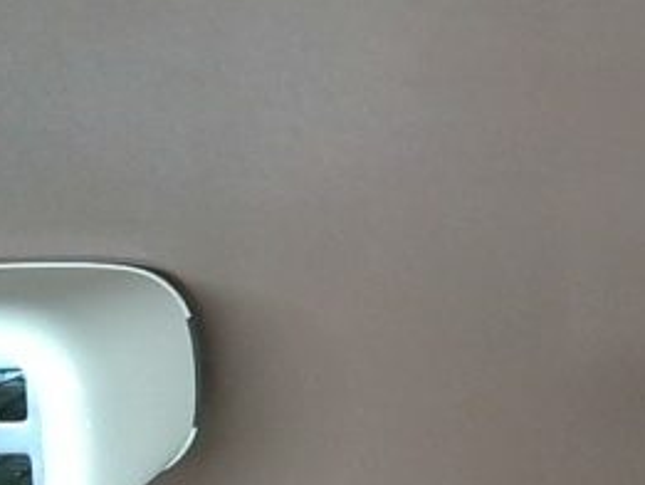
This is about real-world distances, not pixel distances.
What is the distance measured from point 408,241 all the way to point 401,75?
104mm

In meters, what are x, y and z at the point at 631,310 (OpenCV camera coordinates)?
(0.195, 0.043, 0.584)

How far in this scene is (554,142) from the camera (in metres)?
0.584

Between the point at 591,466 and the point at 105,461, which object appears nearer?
the point at 105,461

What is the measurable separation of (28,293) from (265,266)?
14.2cm

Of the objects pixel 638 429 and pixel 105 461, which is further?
pixel 638 429

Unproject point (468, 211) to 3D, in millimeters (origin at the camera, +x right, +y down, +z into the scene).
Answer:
(93, -20, 598)

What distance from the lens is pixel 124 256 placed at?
0.643 meters

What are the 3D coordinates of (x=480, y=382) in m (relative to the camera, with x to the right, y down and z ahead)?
(0.102, 0.089, 0.606)

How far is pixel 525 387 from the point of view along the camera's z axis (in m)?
0.601

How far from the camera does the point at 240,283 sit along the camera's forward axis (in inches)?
24.80

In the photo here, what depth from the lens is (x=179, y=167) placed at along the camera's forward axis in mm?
631

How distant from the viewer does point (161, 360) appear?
58.0 centimetres

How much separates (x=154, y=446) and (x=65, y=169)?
0.189m

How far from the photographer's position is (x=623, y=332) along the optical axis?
23.05 inches

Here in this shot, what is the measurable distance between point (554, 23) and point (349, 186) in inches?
6.44

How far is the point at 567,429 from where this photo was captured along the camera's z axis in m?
0.598

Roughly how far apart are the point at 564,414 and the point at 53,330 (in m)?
0.307

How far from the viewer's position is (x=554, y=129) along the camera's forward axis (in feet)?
1.913

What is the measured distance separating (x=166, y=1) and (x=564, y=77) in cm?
25.2
